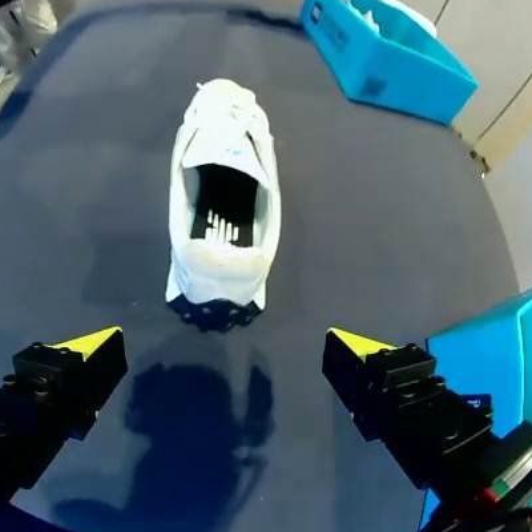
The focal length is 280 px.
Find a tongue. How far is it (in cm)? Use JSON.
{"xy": [212, 146], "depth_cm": 20.9}
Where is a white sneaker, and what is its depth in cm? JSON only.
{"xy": [224, 182], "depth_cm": 27.0}
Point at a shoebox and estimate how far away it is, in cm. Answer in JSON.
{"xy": [395, 67], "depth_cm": 35.0}
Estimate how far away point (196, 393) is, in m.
0.23
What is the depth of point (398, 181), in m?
0.36
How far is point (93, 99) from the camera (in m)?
0.37
